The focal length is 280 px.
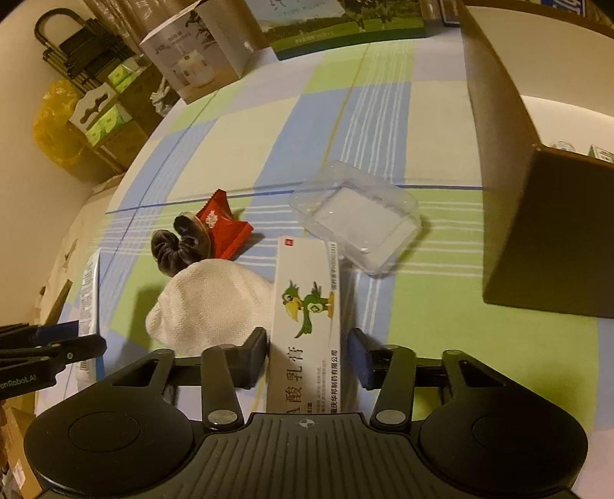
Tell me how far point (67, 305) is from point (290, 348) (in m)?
0.426

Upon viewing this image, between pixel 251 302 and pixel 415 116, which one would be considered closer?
pixel 251 302

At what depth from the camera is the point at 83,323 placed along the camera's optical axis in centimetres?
19.3

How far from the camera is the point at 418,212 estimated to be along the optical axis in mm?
193

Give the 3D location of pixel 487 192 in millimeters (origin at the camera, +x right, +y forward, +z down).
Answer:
(118, 157, -48)

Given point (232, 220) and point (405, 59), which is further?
point (405, 59)

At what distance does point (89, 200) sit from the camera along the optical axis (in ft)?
4.153

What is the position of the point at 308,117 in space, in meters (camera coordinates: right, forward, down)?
(0.002, 0.304, -0.174)

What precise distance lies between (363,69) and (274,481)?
42.1cm

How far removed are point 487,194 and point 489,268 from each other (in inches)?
2.32

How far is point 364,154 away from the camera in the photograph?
0.243 meters

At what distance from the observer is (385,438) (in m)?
0.051

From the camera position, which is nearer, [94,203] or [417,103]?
[417,103]

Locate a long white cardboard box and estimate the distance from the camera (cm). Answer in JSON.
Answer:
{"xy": [307, 323], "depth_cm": 15.5}

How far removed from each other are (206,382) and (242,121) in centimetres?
37.3

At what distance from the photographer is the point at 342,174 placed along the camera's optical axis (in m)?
0.242

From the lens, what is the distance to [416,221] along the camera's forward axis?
0.633 feet

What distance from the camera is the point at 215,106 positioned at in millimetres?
426
